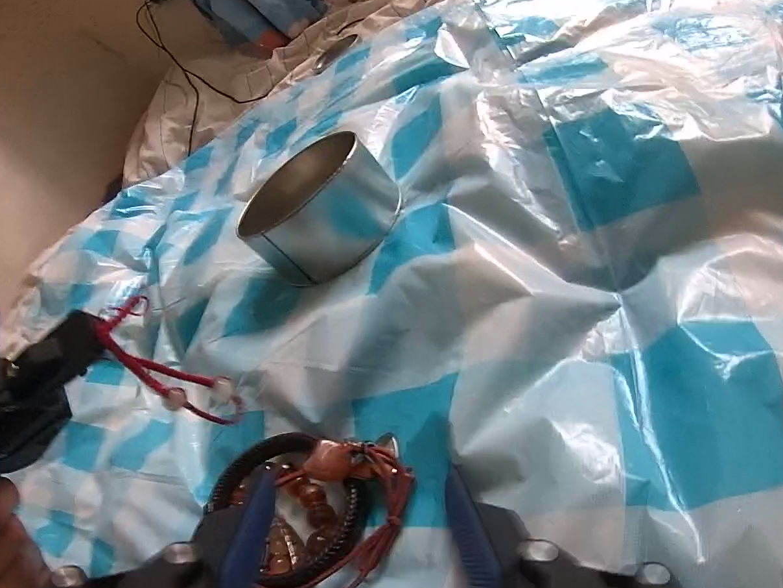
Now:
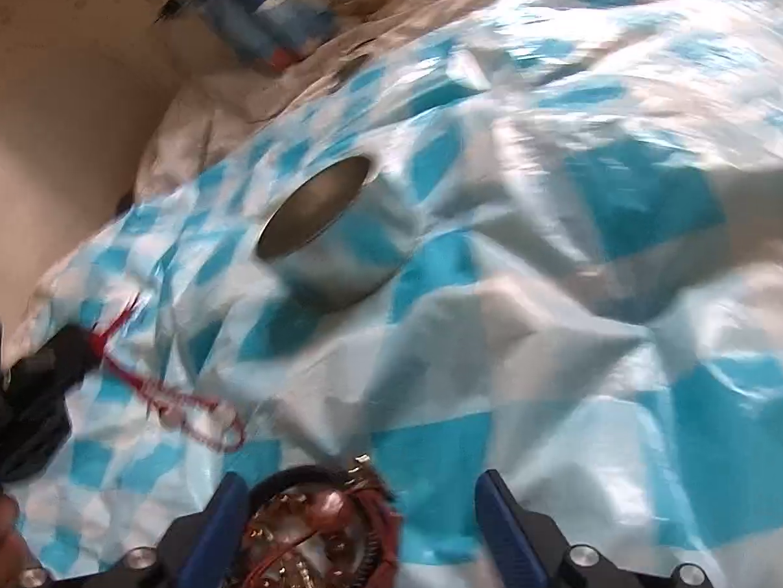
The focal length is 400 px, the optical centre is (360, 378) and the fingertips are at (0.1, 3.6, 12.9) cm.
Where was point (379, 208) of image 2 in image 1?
[360, 184]
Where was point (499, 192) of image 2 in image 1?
[476, 165]
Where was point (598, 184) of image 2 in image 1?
[575, 156]
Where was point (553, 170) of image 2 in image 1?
[530, 143]
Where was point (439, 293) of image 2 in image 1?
[416, 263]
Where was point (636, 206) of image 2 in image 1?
[612, 177]
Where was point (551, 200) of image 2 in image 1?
[527, 172]
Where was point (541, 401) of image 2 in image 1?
[514, 364]
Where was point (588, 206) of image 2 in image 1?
[564, 177]
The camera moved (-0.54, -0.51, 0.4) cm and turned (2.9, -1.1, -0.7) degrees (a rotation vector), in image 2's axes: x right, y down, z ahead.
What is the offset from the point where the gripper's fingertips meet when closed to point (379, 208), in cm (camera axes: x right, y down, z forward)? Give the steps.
In image 1: (360, 184)
Lens distortion: too large to triangulate
Depth by eye ≈ 20.2 cm
Right of the camera ≈ 1.0 cm
Down from the camera ≈ -9.2 cm
Offset = (right, down, depth) − fingertips = (1.0, -9.2, 20.2) − (0.1, 3.6, 12.9) = (0.9, -12.8, 7.3) cm
If I closed now, would that point be between the fingertips? no
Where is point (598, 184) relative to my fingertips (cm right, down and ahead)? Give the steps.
In image 1: (575, 156)
Lens distortion: too large to triangulate
Depth by eye ≈ 12.9 cm
Right of the camera ≈ 9.8 cm
Down from the camera ≈ -8.0 cm
Offset = (right, down, depth) − fingertips = (9.8, -8.0, 12.9) − (0.1, 3.6, 12.9) = (9.7, -11.6, 0.0) cm
If I closed now, would that point be between the fingertips? no
